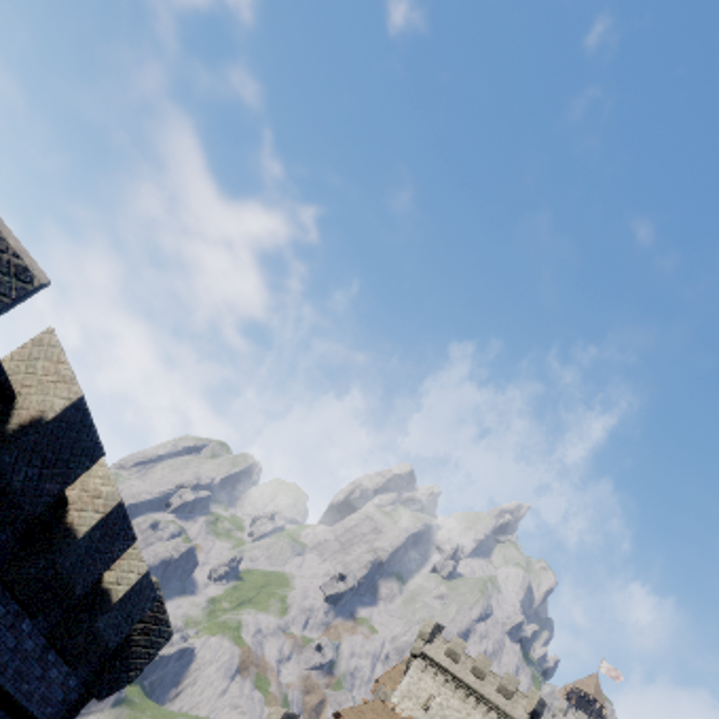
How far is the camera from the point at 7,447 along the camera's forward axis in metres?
7.74

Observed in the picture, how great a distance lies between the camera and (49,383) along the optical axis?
329 inches

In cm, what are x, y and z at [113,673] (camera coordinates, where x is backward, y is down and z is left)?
(-1369, 627, 490)

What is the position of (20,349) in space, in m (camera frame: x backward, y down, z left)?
(-8.67, -0.12, 4.28)

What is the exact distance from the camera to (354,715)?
2093 inches

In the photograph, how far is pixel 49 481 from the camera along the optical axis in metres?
8.55

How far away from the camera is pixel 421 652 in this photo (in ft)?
191

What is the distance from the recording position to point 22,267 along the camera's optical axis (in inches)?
267

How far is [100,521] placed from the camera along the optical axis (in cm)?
1001

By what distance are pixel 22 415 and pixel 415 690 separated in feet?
185

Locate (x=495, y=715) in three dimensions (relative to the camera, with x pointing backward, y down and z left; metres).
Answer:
(-55.81, 29.45, -11.33)

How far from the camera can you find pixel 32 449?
8003mm

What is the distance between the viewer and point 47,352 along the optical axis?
8.68m
